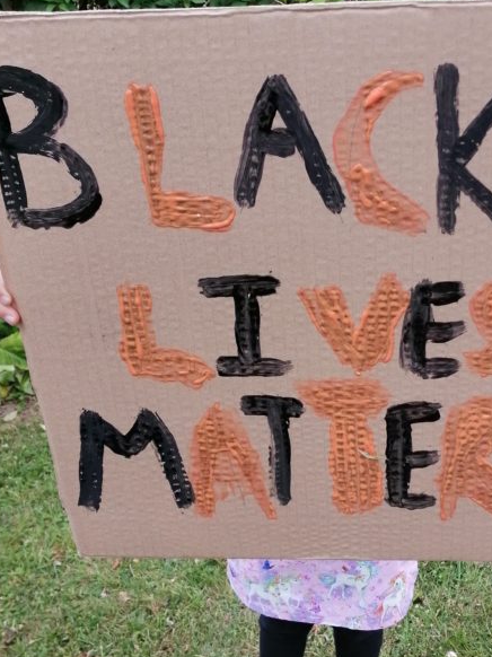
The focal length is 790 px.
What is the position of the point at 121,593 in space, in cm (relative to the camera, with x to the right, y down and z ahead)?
(-35, 75, 227)

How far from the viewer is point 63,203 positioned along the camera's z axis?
1.04 m

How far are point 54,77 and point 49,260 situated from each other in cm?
24

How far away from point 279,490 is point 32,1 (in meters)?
2.25

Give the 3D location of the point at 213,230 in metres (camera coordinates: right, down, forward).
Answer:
(-0.04, -0.13, 1.03)

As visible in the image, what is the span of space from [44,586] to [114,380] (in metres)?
1.39

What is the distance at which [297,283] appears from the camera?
1.05 metres

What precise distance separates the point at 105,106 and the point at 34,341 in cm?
36

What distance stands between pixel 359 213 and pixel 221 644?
1.48 meters

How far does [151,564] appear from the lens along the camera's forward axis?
236 cm

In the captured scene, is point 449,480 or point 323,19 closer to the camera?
point 323,19

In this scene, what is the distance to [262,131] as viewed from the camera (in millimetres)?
973

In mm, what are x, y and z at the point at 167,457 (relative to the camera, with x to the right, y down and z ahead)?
(-116, 194, 1201)

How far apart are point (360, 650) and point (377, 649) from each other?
0.04 metres

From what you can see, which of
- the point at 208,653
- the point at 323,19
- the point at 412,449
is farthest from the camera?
the point at 208,653

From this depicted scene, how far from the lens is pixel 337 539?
1.23 meters

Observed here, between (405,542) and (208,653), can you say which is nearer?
(405,542)

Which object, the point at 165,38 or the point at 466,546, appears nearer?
the point at 165,38

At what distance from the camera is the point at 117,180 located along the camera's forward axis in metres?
1.02

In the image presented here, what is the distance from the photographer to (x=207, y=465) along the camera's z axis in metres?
1.20

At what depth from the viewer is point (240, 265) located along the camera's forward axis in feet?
3.46

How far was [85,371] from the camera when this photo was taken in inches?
45.7

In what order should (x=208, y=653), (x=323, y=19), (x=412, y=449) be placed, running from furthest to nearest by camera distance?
(x=208, y=653)
(x=412, y=449)
(x=323, y=19)
